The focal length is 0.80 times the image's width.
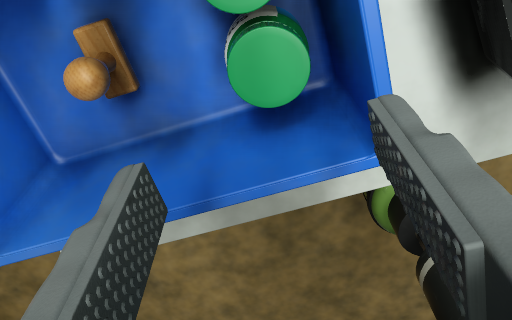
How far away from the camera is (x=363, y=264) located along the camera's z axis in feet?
5.025

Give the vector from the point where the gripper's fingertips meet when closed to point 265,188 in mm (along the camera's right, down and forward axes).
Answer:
(5, 22, 136)

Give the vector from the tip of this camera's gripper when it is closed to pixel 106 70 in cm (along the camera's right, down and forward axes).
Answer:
(-11.1, -6.3, 15.6)

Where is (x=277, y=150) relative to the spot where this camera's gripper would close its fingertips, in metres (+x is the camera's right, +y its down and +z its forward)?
(0.015, -0.004, 0.163)

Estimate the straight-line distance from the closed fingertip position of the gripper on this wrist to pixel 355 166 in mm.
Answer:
144

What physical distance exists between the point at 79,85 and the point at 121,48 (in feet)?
0.227

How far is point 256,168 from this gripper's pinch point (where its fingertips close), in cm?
15.2

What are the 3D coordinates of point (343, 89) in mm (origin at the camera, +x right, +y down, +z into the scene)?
(72, -58, 342)

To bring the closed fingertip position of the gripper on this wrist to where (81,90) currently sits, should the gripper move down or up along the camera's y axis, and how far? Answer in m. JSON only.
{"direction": "up", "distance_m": 0.046}

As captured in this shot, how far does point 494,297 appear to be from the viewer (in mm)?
72

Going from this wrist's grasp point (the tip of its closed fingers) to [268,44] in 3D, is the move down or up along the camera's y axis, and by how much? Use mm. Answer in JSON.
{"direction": "up", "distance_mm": 76}

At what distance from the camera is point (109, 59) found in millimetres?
332

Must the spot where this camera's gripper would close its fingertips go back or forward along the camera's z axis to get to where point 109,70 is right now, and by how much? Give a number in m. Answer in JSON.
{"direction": "forward", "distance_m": 0.185}

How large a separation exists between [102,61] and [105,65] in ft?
0.037

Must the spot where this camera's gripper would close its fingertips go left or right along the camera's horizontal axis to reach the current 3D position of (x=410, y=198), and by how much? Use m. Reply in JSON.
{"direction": "right", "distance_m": 0.036}

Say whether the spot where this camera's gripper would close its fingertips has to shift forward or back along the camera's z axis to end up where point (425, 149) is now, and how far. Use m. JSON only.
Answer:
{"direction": "back", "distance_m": 0.049}

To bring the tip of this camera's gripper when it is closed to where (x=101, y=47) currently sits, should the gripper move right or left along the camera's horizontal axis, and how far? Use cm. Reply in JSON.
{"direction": "left", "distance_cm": 12.7}

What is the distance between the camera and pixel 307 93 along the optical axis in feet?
1.219

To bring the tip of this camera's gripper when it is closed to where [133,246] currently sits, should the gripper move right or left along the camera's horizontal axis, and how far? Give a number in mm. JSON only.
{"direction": "left", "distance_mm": 36}
